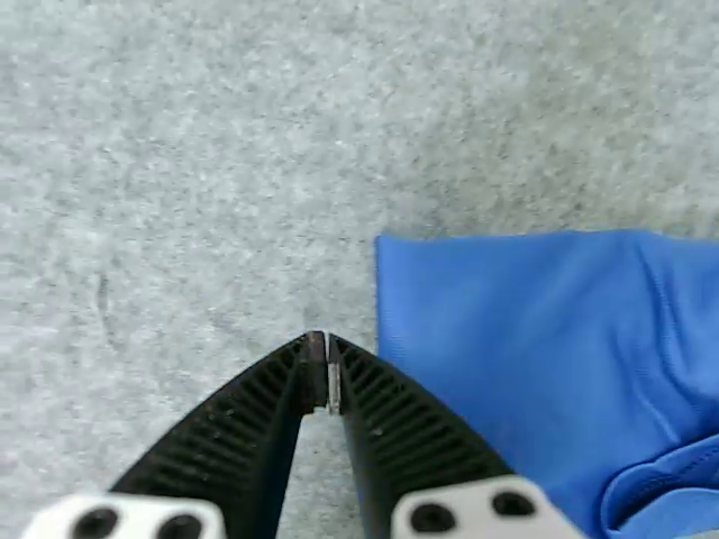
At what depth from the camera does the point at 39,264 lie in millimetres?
184

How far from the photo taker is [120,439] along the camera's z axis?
0.20 meters

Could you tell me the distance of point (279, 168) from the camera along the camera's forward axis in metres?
0.19

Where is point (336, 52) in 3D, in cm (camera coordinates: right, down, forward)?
(-0.4, -7.6, 18.4)

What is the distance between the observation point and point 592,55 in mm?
193

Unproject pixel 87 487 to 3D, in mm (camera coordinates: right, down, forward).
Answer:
(-101, 87, 198)

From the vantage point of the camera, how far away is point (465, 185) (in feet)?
0.65

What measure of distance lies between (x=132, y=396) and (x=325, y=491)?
8.5 centimetres

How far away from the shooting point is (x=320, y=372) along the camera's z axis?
121 mm

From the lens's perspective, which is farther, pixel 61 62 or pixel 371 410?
pixel 61 62

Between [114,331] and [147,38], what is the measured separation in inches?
4.13

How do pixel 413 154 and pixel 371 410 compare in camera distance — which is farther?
pixel 413 154

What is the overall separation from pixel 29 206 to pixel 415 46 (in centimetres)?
14.8

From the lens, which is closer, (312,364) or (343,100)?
(312,364)

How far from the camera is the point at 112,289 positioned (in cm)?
18.7

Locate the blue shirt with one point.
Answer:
(538, 338)

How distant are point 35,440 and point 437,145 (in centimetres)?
18.8

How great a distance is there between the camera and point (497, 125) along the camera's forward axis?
0.19 metres
